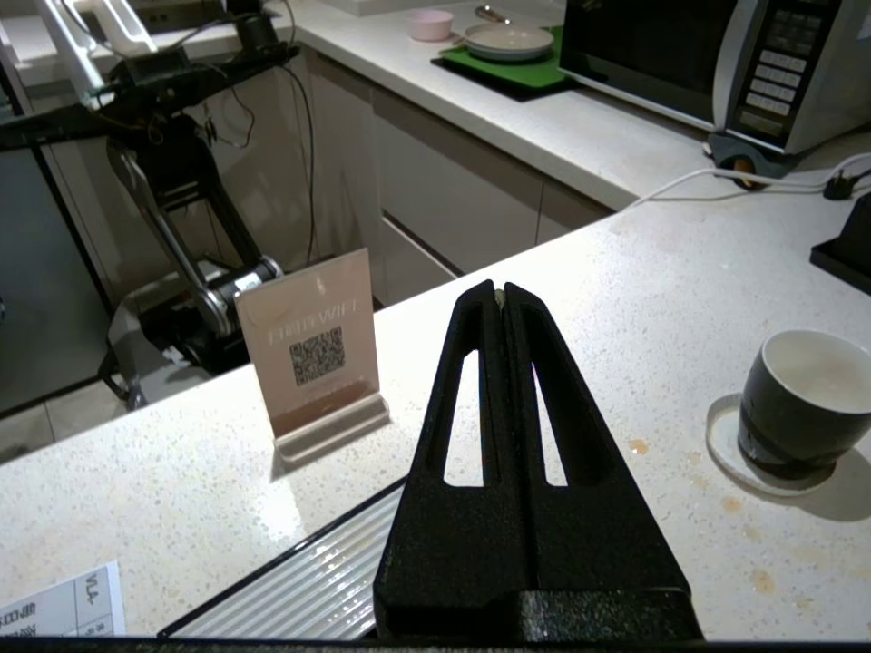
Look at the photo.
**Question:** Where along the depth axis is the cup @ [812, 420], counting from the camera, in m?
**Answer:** 0.414 m

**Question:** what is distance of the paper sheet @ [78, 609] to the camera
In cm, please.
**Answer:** 38.4 cm

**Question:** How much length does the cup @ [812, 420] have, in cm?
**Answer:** 11.9 cm

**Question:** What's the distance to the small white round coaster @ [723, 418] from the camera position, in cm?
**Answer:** 51.9 cm

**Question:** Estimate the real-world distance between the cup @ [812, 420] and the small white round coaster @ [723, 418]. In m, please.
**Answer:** 0.107 m

